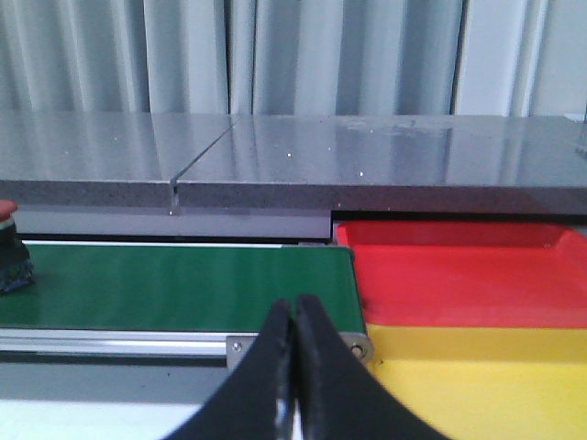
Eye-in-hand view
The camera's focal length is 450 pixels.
the yellow tray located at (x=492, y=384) distance from fingertips	34cm
